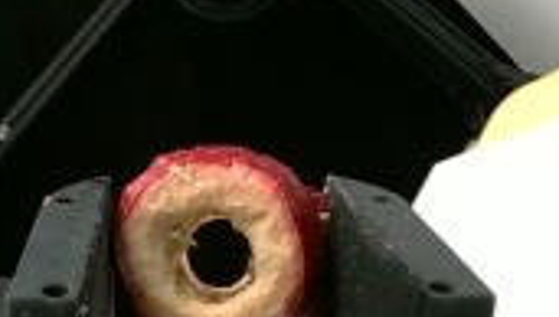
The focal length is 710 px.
Estimate how far from the lens the surface at (x=155, y=142) is.
Answer:
The scene depth at the surface at (x=155, y=142) is 1.37 metres.
the depth at the surface at (x=70, y=178)?
Answer:
Along the camera's viewing axis, the surface at (x=70, y=178) is 1.28 metres out.
Determine the distance from the surface at (x=263, y=109) to the surface at (x=527, y=285).
Answer:
The surface at (x=263, y=109) and the surface at (x=527, y=285) are 1.12 metres apart.
depth of the surface at (x=514, y=227)
Answer:
Seen from the camera, the surface at (x=514, y=227) lies at a depth of 0.46 metres.
Please identify which of the surface at (x=406, y=148) and the surface at (x=462, y=168) is nearest the camera.
Answer:
Of the surface at (x=406, y=148) and the surface at (x=462, y=168), the one in front from the camera's view is the surface at (x=462, y=168).
I need the actual distance from the surface at (x=514, y=227) to the surface at (x=70, y=178), not the on-screen one.
Answer:
The real-world distance between the surface at (x=514, y=227) and the surface at (x=70, y=178) is approximately 0.98 metres.
Find the depth of the surface at (x=263, y=109).
Answer:
The distance from the camera to the surface at (x=263, y=109) comes out to 1.50 metres.
